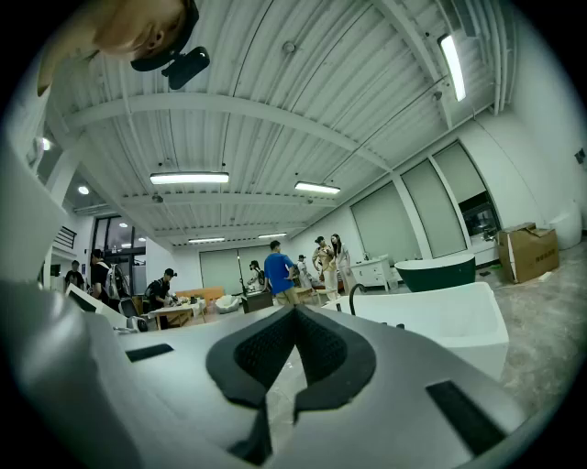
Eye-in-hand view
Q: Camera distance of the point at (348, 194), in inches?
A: Roughly 155.8 in from the viewpoint.
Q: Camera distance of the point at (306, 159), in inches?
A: It's 93.9 in away.
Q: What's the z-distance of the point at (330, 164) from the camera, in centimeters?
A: I'd say 264.1 cm.
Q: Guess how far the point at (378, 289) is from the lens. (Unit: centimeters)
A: Roughly 317.2 cm from the viewpoint.
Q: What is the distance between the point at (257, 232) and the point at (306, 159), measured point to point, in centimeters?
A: Roughly 363.6 cm.
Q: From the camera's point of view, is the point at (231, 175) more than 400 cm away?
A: No.
